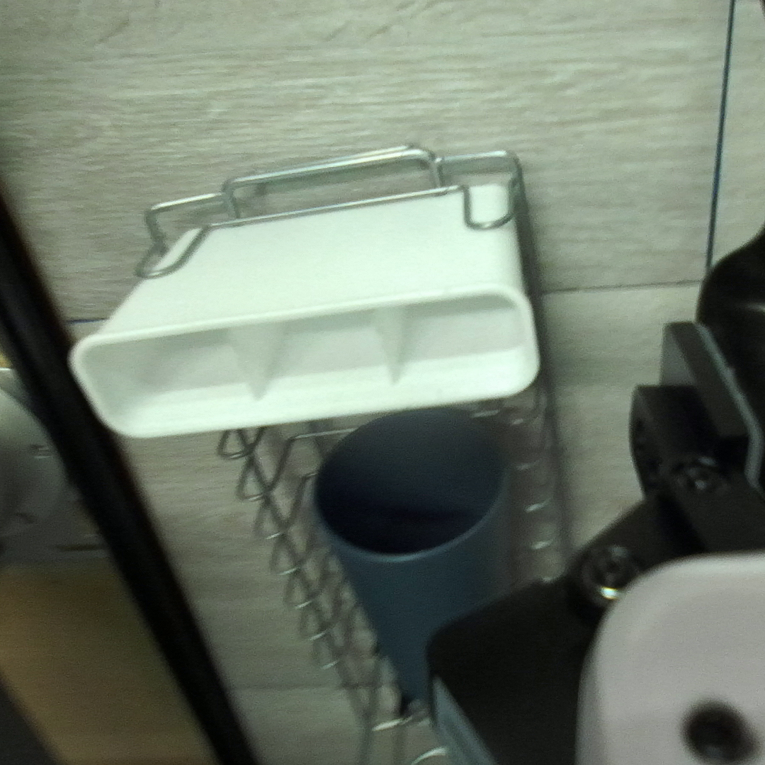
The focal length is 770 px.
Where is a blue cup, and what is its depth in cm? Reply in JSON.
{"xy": [412, 479], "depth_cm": 38.9}
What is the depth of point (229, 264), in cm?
28.6
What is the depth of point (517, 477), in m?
0.424
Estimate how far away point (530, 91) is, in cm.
30.6
